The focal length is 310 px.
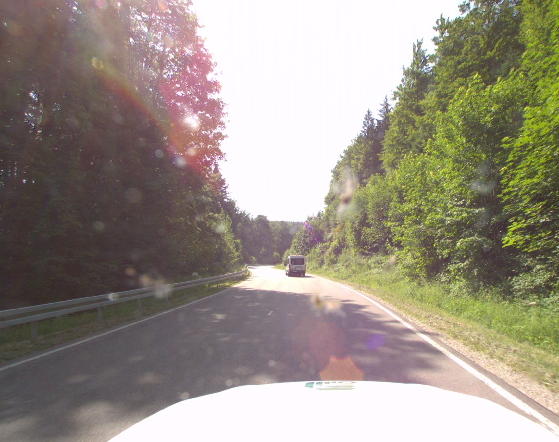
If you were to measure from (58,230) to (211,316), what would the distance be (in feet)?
26.1

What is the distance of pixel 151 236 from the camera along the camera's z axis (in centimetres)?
2084

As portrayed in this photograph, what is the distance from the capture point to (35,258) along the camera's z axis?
13380 millimetres

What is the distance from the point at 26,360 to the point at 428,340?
7.19 meters

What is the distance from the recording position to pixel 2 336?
8517mm

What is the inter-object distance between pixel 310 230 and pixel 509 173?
6576cm

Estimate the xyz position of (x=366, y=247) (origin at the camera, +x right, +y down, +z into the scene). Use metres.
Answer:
(10.56, 3.11, 36.67)

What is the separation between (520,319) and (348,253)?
3955 centimetres

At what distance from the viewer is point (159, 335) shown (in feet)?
23.9

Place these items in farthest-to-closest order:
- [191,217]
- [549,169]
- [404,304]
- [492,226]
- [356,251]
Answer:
[191,217] > [356,251] > [492,226] > [404,304] > [549,169]

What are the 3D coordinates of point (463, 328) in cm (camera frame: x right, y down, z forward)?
(403, 229, 615)

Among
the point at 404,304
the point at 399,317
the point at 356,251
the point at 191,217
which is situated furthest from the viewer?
the point at 191,217

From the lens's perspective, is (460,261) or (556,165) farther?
(460,261)

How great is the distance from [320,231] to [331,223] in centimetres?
549

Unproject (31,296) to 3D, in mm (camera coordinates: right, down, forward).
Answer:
(-9735, 3095, 13971)

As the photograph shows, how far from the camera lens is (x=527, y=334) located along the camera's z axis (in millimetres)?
6021

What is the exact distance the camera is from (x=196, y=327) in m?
7.96

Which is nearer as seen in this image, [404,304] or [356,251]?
[404,304]

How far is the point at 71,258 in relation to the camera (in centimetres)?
1479

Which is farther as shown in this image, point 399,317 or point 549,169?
point 399,317

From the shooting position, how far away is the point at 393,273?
75.2ft

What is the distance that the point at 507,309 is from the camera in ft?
26.3

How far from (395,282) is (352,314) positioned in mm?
11677
